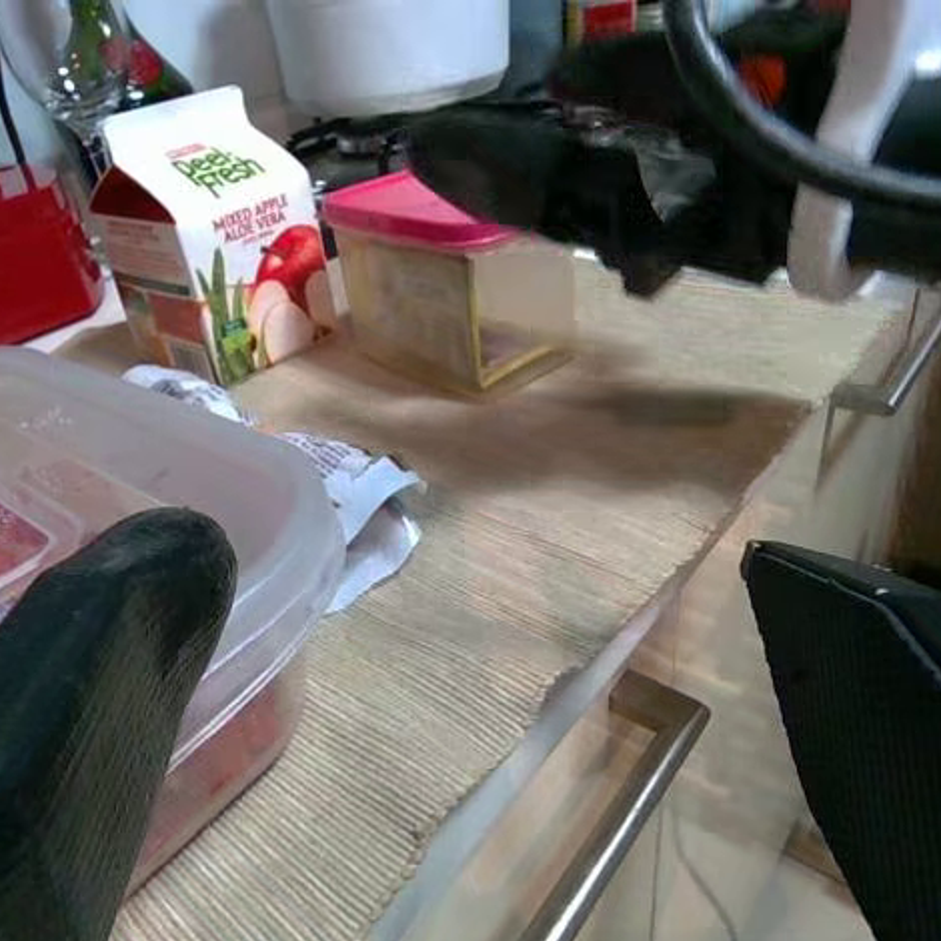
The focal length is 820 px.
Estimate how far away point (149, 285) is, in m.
0.326
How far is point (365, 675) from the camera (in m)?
0.192
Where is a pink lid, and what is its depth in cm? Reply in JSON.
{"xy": [395, 209], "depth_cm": 28.2}
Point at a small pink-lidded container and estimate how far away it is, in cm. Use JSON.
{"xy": [463, 301], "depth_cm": 27.1}
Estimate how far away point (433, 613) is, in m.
0.205
